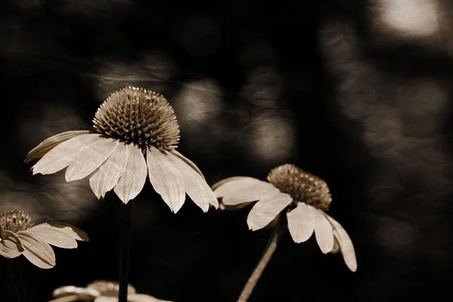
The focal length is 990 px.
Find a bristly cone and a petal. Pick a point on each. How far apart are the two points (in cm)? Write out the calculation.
Bristly cone: pixel (138, 119), depth: about 41.0 cm
Petal: pixel (63, 154), depth: about 38.4 cm
Gap in the image plane: about 3.0 cm
Depth gap = 41.0 - 38.4 = 2.6 cm
Distance = sqrt(gap in the image plane^2 + depth gap^2) = sqrt(3.0^2 + 2.6^2) = 4.0 cm
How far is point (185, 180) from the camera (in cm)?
40.0
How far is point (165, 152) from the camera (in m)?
0.41
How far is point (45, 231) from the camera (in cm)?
37.3
